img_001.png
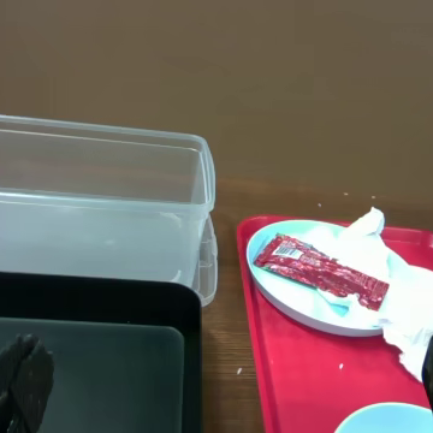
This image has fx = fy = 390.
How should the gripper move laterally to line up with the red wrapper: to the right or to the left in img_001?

Right

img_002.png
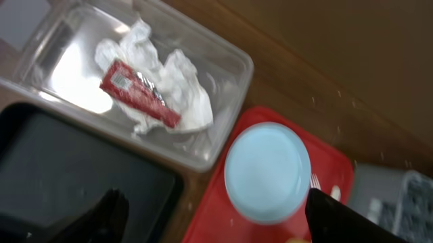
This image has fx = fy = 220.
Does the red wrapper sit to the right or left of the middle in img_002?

Left

